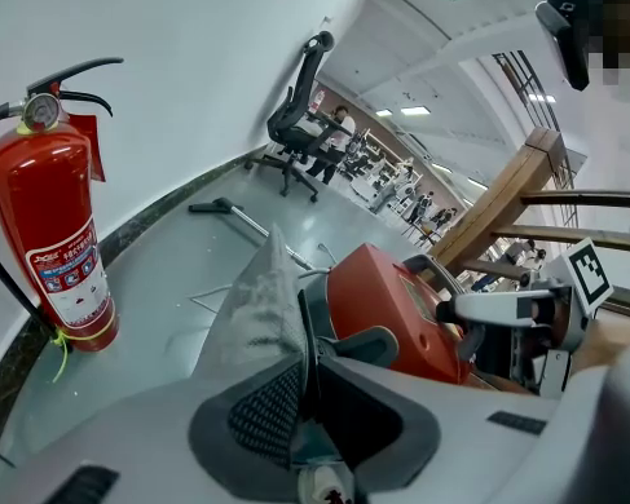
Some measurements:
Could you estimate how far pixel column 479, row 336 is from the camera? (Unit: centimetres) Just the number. 14.5
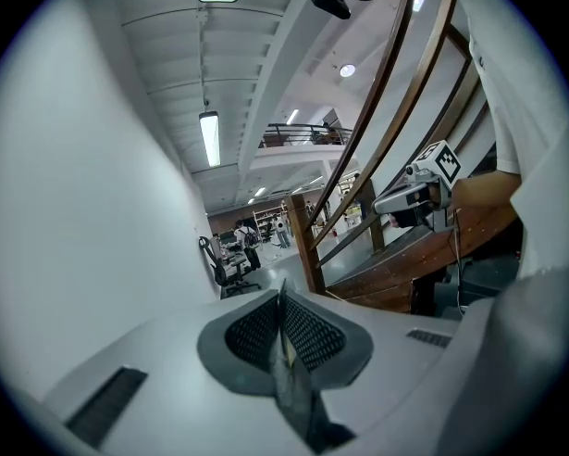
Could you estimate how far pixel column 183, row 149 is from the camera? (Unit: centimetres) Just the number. 173.3
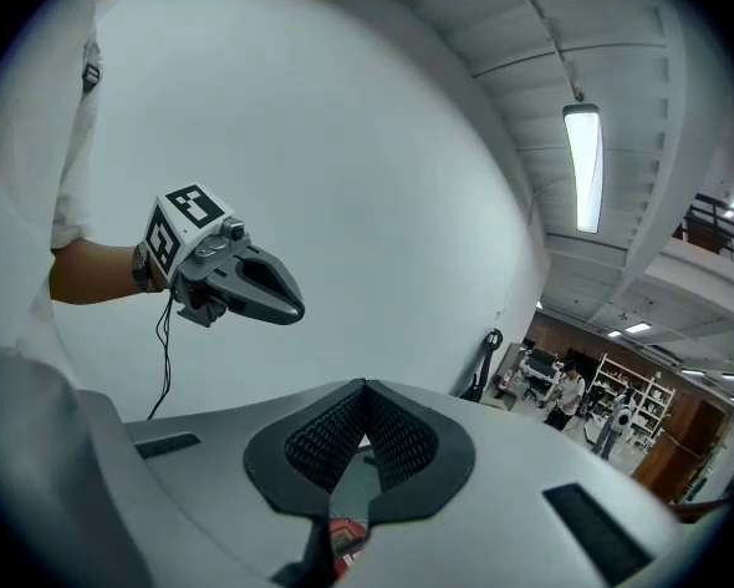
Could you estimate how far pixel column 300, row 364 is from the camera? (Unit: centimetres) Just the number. 69.1
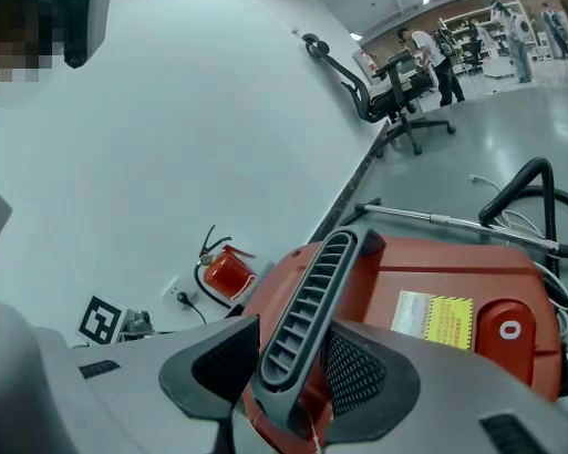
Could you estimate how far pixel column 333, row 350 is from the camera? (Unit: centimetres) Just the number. 8.0
